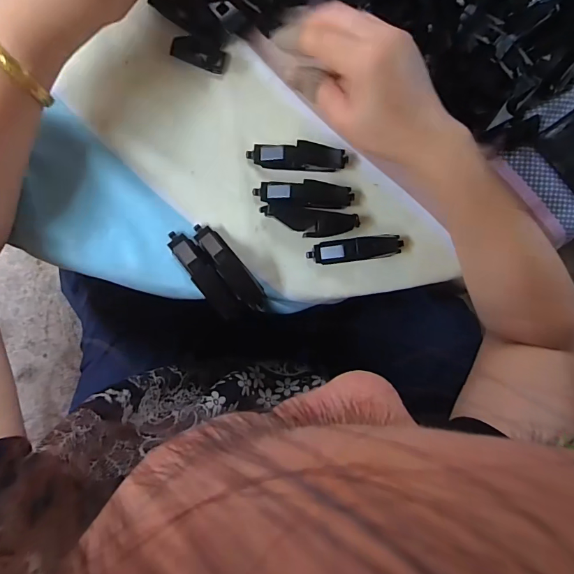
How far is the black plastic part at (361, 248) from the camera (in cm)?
32.9
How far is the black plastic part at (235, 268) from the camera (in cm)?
31.7
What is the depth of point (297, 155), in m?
0.314
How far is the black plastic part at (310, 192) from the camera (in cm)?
32.4
